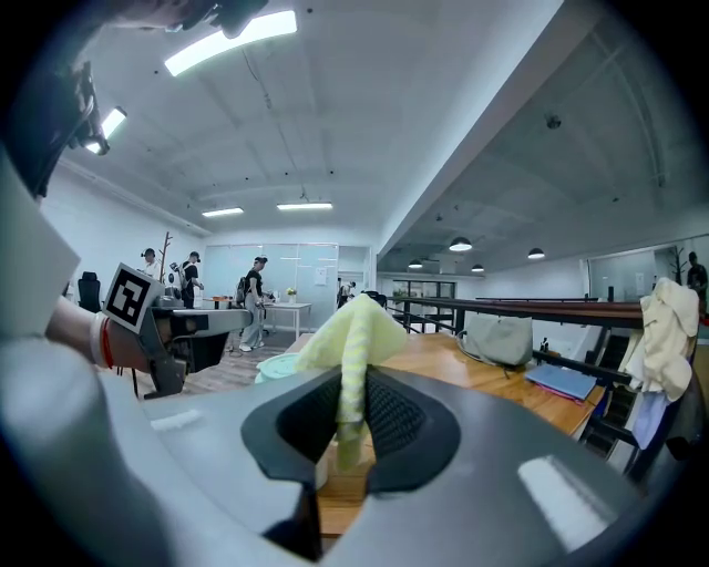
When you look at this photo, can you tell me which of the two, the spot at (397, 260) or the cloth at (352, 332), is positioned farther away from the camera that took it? the spot at (397, 260)
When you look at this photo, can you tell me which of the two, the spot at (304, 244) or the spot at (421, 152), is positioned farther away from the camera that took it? the spot at (304, 244)
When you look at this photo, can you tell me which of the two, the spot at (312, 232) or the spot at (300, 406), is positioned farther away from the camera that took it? the spot at (312, 232)
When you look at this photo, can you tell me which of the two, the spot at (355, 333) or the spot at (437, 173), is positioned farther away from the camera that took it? the spot at (437, 173)
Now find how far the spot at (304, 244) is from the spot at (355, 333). 458 cm
